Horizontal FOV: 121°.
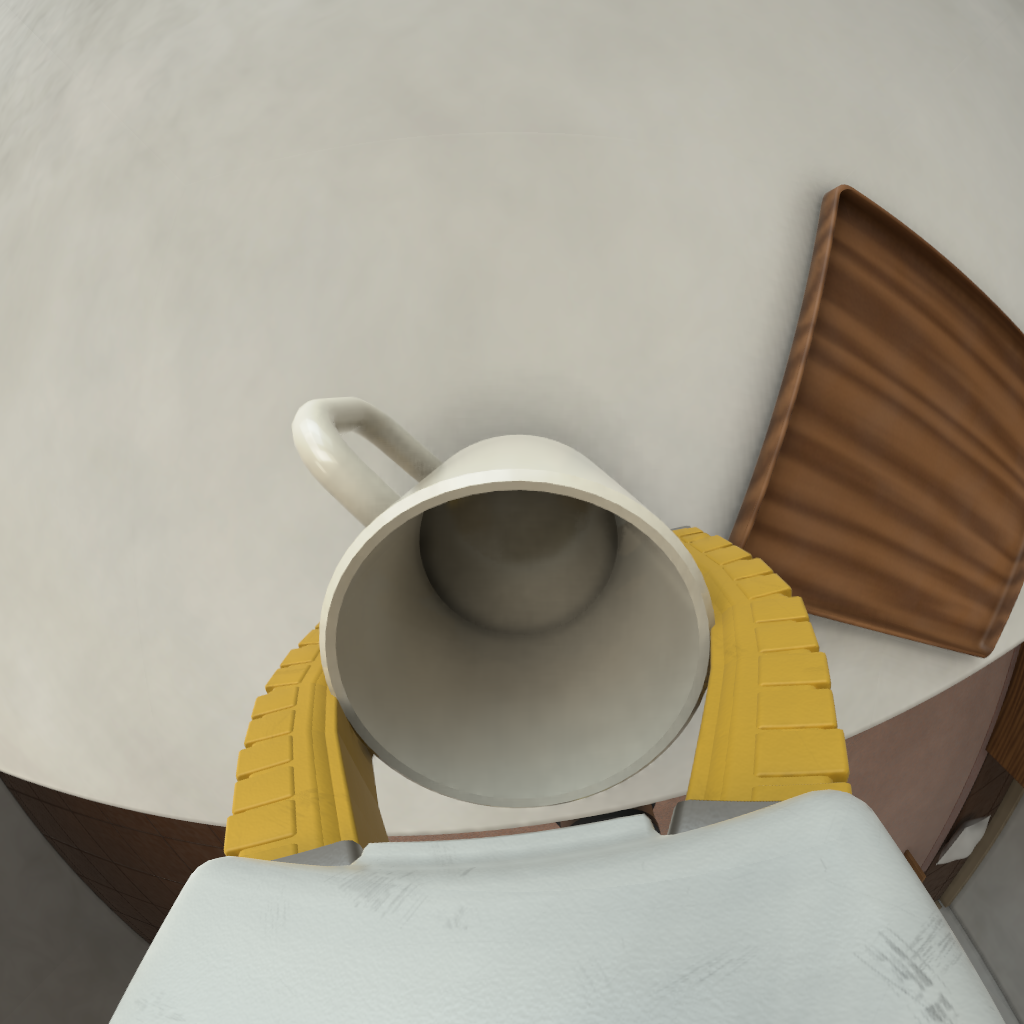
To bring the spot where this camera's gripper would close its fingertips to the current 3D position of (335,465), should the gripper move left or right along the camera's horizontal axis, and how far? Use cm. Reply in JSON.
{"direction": "left", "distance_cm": 4.4}

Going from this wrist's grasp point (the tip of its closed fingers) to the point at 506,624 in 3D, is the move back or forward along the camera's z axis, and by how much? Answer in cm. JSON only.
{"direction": "forward", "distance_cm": 3.0}

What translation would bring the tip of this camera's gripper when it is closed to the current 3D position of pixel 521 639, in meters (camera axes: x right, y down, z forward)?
(-0.001, 0.022, 0.028)

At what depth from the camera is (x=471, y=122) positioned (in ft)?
0.579

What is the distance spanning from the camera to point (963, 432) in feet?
0.671

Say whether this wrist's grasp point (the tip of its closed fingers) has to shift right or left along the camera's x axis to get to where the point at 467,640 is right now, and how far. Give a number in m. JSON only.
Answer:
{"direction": "left", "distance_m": 0.022}

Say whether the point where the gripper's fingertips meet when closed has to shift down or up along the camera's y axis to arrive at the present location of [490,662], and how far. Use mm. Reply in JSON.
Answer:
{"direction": "down", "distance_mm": 26}

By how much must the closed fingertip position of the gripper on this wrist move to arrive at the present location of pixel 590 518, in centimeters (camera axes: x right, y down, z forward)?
(2.5, -2.8, 1.9)

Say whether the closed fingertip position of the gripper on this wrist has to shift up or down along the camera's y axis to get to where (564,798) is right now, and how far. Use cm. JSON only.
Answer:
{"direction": "down", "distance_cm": 4.4}

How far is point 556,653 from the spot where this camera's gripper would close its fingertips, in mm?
29

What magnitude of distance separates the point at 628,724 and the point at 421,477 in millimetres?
102

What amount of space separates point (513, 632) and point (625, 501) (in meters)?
0.120

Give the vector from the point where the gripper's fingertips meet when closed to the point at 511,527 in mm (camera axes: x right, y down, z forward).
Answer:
(-5, -24, 20)

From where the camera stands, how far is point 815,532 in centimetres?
22.2

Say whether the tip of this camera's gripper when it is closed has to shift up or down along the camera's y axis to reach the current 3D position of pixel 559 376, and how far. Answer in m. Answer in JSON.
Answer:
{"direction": "up", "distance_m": 0.090}

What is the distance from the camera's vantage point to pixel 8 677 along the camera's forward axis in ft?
0.904

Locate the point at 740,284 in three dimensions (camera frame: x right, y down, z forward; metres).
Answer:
(0.109, -0.108, 0.195)

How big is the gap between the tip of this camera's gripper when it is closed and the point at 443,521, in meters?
0.046

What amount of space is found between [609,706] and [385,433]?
11.0 cm

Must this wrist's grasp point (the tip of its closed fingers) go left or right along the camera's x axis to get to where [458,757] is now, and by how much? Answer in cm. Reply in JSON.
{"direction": "left", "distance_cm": 2.0}
